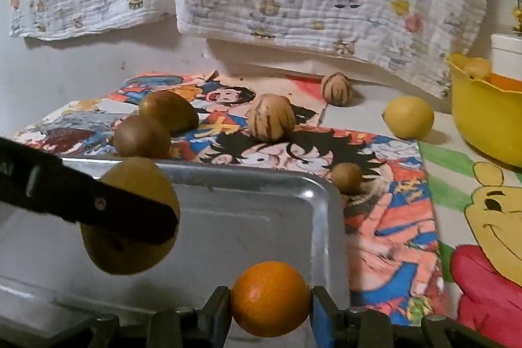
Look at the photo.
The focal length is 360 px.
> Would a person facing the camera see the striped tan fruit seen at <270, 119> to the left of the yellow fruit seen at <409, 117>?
no
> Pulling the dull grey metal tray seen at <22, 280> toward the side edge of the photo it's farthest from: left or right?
right
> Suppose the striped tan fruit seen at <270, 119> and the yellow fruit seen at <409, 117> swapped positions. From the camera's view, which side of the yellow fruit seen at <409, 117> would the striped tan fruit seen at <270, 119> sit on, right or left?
right
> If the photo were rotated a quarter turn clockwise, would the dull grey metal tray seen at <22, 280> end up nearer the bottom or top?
top
